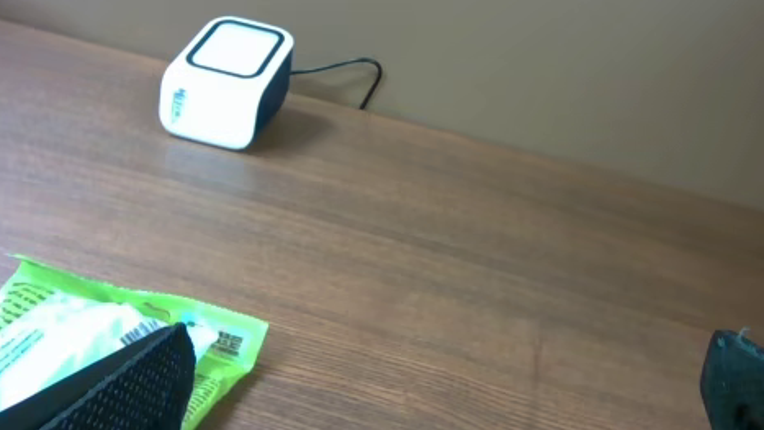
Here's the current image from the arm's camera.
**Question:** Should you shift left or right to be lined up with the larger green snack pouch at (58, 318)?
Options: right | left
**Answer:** left

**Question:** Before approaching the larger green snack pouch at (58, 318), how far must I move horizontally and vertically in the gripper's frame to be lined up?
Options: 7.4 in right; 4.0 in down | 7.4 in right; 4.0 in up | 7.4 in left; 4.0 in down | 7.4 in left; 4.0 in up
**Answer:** 7.4 in left; 4.0 in down

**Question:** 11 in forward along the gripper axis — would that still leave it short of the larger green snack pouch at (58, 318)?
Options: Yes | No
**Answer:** No

